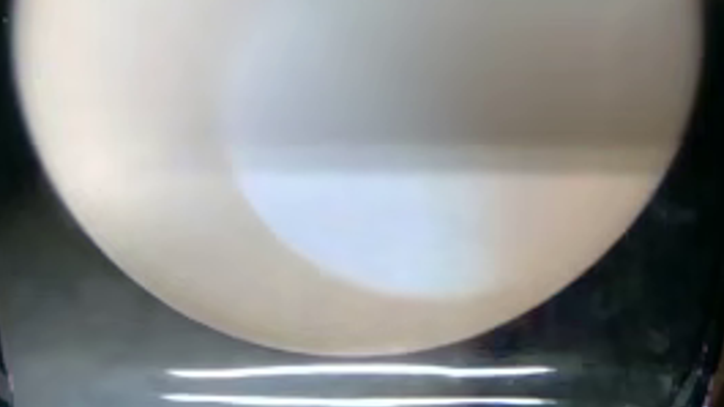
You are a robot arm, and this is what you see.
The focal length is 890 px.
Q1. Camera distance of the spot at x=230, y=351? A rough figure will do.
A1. 92 mm.

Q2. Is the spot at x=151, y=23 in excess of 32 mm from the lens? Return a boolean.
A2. True

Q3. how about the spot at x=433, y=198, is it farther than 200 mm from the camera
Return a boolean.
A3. False

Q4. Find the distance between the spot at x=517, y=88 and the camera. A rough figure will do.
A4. 76 mm.

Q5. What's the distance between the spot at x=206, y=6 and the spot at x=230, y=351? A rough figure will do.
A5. 37 mm.

